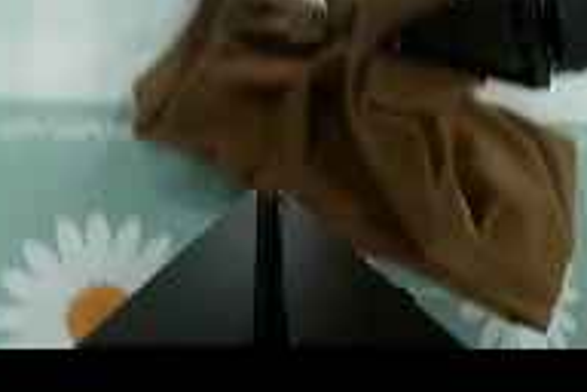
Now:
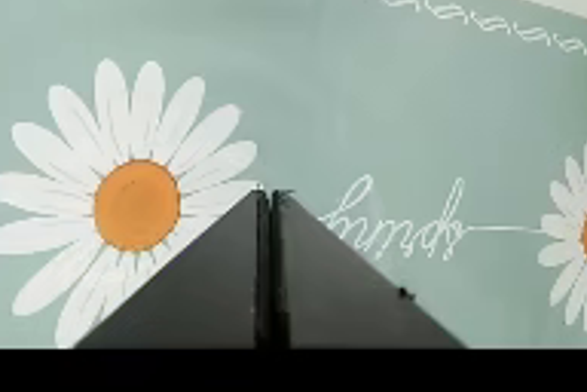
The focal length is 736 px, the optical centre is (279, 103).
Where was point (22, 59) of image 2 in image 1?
[4, 227]
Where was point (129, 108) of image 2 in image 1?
[85, 247]
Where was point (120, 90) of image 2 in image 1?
[76, 236]
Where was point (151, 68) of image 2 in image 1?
[97, 217]
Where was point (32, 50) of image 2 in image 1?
[10, 219]
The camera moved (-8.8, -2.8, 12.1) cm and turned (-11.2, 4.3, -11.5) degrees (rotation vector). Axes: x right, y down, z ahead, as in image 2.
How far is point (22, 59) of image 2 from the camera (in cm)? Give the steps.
In image 1: (4, 227)
Lens distortion: small
Corrected for the turn = (4, 227) rotated by (11.2, -4.3, 11.5) degrees = (-64, 20)
Parallax in x = -64 - 22 = -86 px
Pixels from centre = -64 - 279 = -343 px
Depth = (focal length × move right - pixels from centre × move ahead) / parallax = (736 × (-8.8) - (-343) × 12.1) / (-86) = (-6476.8 - (-4150.3)) / (-86) = -2326.5 / (-86) = 27.1 cm
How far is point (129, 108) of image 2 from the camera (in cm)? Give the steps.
In image 1: (85, 247)
Lens distortion: small
Corrected for the turn = (85, 247) rotated by (11.2, -4.3, 11.5) degrees = (17, 57)
Parallax in x = 17 - 129 = -112 px
Pixels from centre = 17 - 279 = -262 px
Depth = (focal length × move right - pixels from centre × move ahead) / parallax = (736 × (-8.8) - (-262) × 12.1) / (-112) = (-6476.8 - (-3170.2)) / (-112) = -3306.6 / (-112) = 29.5 cm
